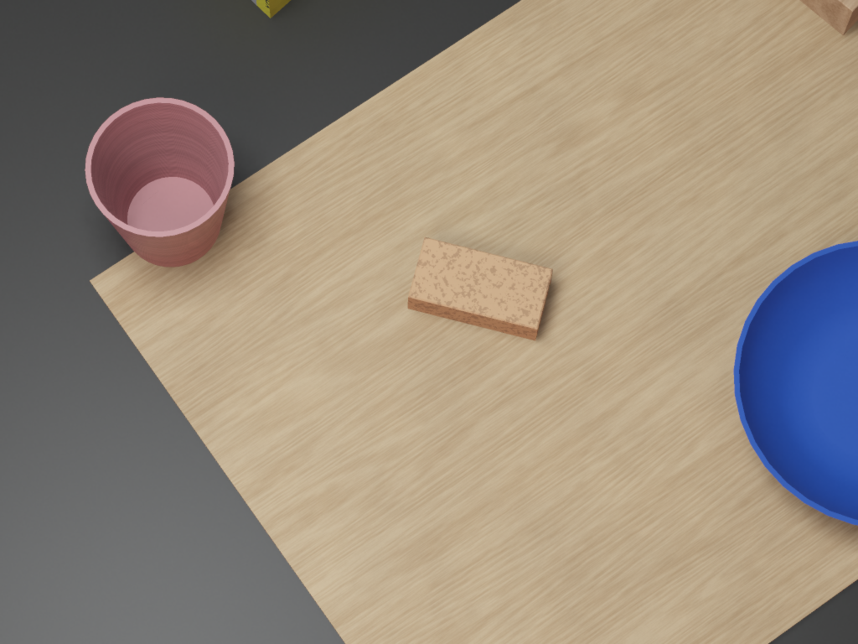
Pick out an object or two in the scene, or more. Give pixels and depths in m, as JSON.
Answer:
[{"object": "box", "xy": [479, 288], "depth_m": 1.491}]

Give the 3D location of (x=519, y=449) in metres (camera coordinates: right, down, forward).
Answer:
(0.050, 0.071, 1.487)

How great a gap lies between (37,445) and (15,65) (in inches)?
8.99

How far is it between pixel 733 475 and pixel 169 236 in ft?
1.107

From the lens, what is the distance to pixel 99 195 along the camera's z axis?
1448 millimetres

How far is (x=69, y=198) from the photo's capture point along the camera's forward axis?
1530 millimetres

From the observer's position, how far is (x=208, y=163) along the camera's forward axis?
1.494 metres

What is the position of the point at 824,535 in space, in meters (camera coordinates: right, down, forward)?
(0.217, 0.117, 1.475)

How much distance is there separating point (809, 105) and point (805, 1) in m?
0.063

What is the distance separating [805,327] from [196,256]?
1.126 ft

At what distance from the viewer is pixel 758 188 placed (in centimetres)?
153.6

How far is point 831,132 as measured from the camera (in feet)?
5.075

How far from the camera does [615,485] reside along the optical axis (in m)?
1.482

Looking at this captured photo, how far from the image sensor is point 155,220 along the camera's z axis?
1520mm

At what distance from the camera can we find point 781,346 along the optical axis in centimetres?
149.3
